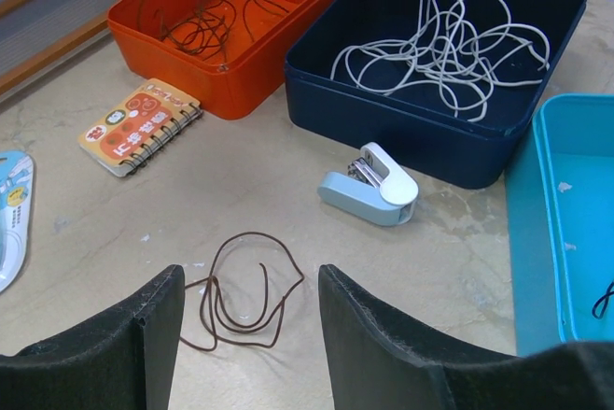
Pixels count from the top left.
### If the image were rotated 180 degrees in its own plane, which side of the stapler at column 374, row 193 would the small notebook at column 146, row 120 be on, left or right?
Right

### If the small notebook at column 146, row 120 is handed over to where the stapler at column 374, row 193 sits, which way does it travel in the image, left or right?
Right

